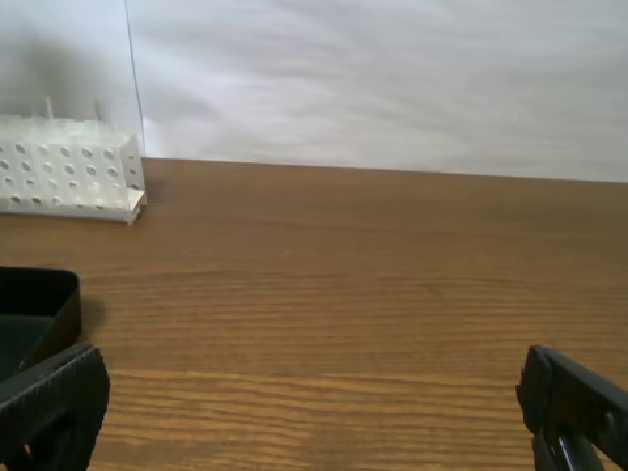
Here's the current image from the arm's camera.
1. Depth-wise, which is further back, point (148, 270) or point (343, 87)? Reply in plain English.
Between point (148, 270) and point (343, 87), the greater distance from the camera belongs to point (343, 87).
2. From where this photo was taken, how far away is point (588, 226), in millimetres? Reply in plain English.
The camera depth at point (588, 226) is 536 mm.
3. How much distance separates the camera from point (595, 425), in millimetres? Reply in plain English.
Point (595, 425) lies at roughly 68 mm from the camera.
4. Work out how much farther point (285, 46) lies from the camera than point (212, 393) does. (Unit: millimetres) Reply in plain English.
Relative to point (212, 393), point (285, 46) is further back by 257 mm.
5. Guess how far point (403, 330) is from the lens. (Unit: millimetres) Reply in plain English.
The z-distance from the camera to point (403, 330) is 355 mm.
